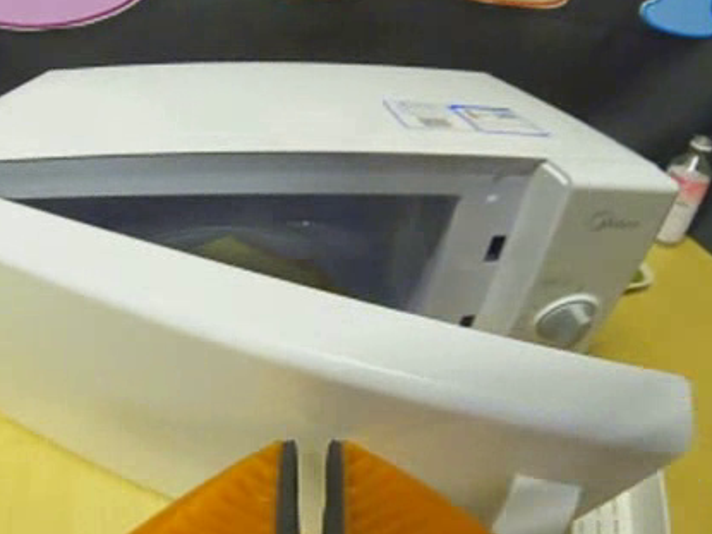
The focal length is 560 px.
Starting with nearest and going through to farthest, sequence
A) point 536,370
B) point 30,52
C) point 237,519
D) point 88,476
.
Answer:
1. point 237,519
2. point 536,370
3. point 88,476
4. point 30,52

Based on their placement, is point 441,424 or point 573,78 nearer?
point 441,424

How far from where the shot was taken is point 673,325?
518 mm

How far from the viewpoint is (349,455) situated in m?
0.143

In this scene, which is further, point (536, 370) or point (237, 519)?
point (536, 370)

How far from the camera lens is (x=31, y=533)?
26.0cm

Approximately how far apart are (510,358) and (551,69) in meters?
0.603

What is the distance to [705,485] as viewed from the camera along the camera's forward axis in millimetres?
334

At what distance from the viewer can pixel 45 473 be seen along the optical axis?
302mm

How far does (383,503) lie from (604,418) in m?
0.065

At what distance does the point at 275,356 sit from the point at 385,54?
1.778 feet

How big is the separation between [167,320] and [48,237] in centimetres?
6.0

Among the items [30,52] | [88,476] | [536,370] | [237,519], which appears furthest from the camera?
[30,52]

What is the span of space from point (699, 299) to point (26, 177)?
678 millimetres

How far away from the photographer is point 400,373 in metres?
0.140

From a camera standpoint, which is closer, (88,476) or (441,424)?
(441,424)

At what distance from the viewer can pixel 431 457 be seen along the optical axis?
0.514ft

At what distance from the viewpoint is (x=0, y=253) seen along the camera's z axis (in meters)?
0.157

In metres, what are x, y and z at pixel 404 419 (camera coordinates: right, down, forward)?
(0.014, 0.048, 0.146)

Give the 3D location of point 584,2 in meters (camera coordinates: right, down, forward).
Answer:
(0.288, -0.365, 0.561)

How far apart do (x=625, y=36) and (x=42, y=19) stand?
28.05 inches

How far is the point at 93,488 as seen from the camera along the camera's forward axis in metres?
0.301

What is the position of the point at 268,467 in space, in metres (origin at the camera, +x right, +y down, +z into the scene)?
(-0.022, 0.059, 0.131)
